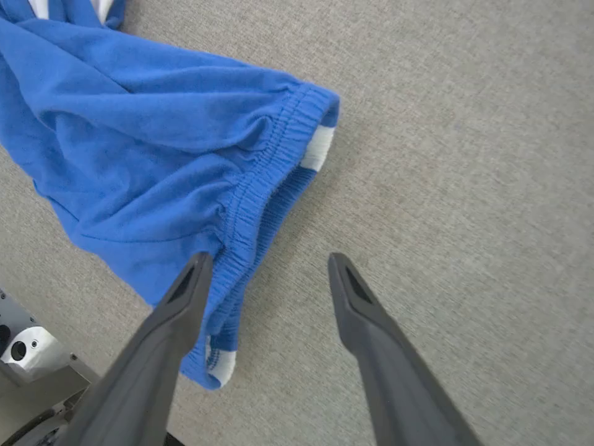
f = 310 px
Measured from the camera, the spot at (359, 134) is 17 cm away.
Out of the spot at (529, 354) and the spot at (260, 178), closest to the camera is the spot at (260, 178).
From the viewpoint of this photo, the spot at (93, 60) is 14 cm away.
Going straight from the spot at (186, 72) to the spot at (359, 134) covers 10 cm.
A string stretched from the spot at (545, 212) to the spot at (260, 178) would measure 16 cm.
Along the camera's viewing axis, the spot at (186, 72) is 13 cm out.
Between the spot at (469, 52) and the spot at (529, 354), the distance is 17 cm.
